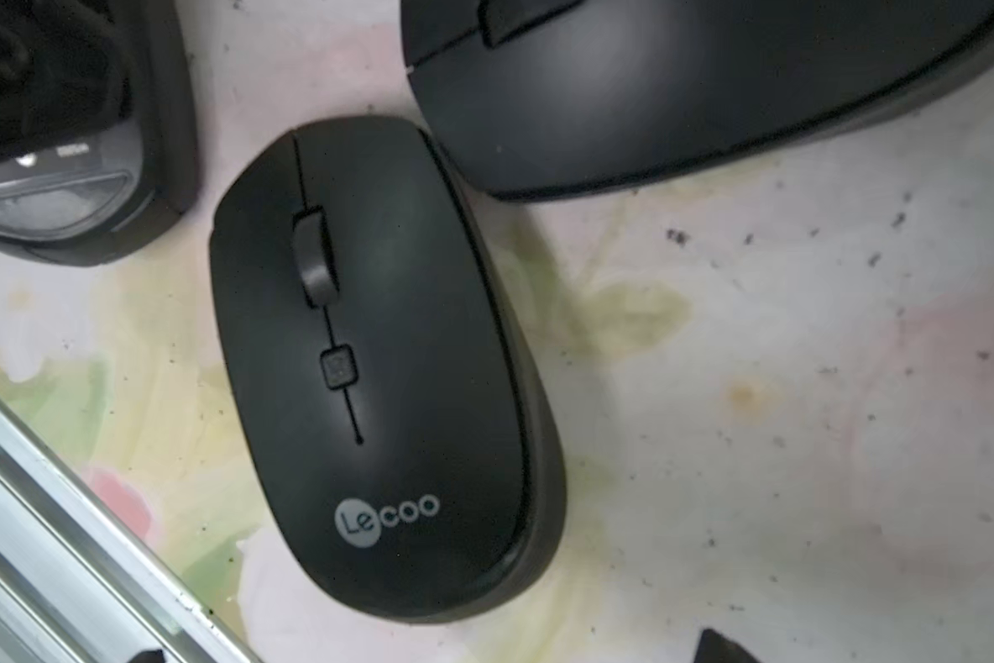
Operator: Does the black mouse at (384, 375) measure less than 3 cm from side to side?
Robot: No
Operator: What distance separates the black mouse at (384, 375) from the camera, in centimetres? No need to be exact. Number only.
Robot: 10
